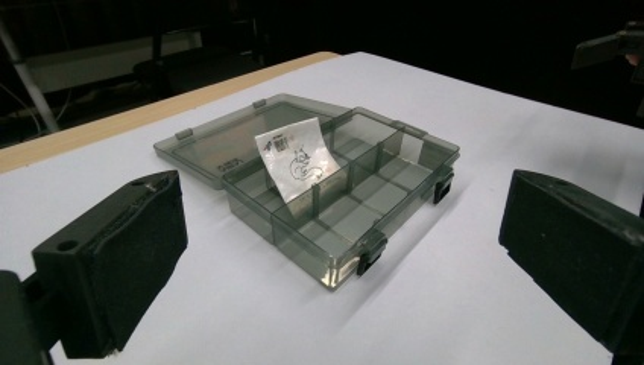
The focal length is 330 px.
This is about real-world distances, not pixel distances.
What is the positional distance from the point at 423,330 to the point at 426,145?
197 mm

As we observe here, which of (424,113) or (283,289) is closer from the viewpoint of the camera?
(283,289)

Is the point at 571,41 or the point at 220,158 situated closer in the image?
the point at 220,158

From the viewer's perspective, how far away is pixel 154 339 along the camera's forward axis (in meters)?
0.205

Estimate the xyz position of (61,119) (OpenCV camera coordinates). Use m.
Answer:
(-1.257, -0.303, 1.582)

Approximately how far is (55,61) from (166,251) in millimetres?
1687

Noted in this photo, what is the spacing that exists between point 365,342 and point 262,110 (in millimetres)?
330

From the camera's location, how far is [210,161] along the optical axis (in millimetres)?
353

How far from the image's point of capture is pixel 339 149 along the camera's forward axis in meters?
0.388

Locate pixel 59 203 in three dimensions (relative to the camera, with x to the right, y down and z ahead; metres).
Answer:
(-0.237, 0.019, 0.296)

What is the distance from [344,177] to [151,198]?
237 mm

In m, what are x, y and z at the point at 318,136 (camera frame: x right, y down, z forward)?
(-0.002, -0.048, 0.344)

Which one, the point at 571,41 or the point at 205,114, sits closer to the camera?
the point at 205,114

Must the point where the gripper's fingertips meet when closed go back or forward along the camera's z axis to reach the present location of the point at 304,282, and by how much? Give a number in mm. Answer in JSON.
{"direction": "forward", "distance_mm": 134}

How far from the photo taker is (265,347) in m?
0.205

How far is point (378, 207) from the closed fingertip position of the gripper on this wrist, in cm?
20.6

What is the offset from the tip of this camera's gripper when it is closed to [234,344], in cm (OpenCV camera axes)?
(-6.5, 9.5, 9.3)

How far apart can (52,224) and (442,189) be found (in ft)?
1.134

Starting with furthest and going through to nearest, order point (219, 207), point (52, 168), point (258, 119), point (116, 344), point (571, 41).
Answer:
point (571, 41) > point (258, 119) > point (52, 168) > point (219, 207) > point (116, 344)

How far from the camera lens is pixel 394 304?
0.760ft

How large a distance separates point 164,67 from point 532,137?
111.3 centimetres

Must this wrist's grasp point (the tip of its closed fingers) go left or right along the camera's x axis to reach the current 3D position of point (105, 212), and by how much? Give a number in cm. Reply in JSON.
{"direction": "left", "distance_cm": 5.6}

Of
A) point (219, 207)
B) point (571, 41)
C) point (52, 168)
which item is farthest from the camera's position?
point (571, 41)

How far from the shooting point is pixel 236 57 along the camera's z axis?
126.4 centimetres

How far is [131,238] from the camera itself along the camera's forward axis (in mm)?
69

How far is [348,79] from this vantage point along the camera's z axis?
1.873 feet

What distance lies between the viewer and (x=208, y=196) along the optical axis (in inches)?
12.50
